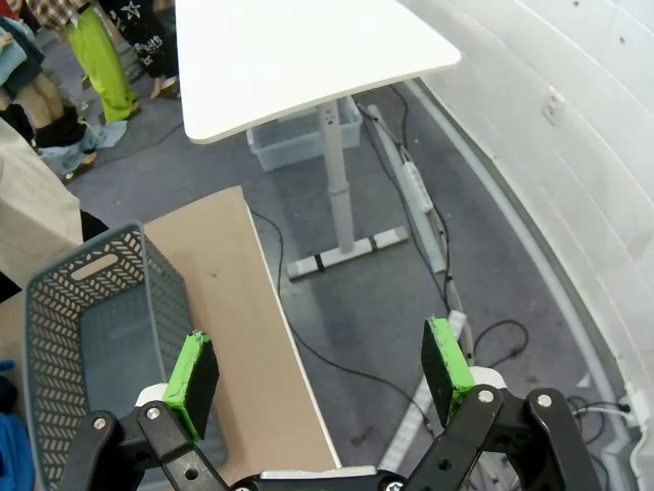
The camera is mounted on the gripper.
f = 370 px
How far does the camera sit from the white table at column 297, row 52? A rough figure will do.
Seen from the camera, the white table at column 297, row 52 lies at a depth of 812 millimetres.
Tell me the distance between pixel column 479, row 415 and the white table at column 297, row 52. A rough figure will do.
The vector from pixel column 479, row 415 to the white table at column 297, row 52 has a length of 902 millimetres.
How far away does pixel column 405, row 460 sit from the point where this was shot? A rough figure will do.
As far as I can tell, pixel column 405, row 460 is 1092 millimetres from the camera.
